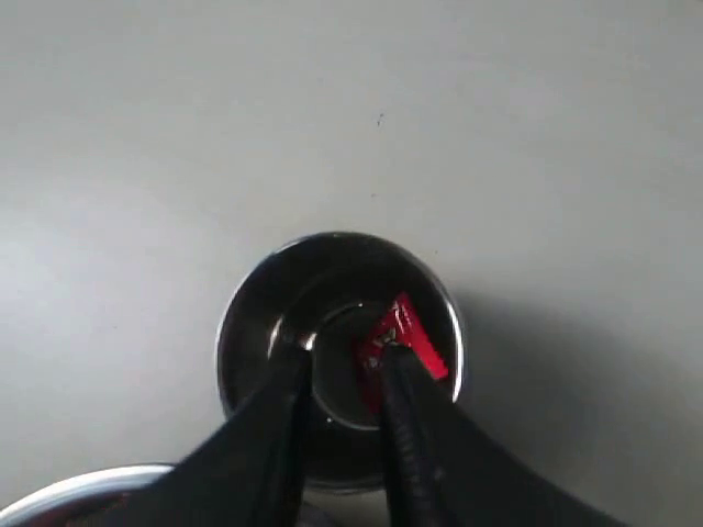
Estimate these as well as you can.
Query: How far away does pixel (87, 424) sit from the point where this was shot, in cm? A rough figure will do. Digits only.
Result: 22
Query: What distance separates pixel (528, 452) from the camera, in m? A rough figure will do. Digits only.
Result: 0.19
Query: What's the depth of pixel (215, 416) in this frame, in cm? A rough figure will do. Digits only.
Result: 22
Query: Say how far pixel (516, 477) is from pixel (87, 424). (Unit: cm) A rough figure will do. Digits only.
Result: 21
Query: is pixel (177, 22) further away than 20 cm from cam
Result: Yes
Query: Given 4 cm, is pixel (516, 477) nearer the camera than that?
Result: No
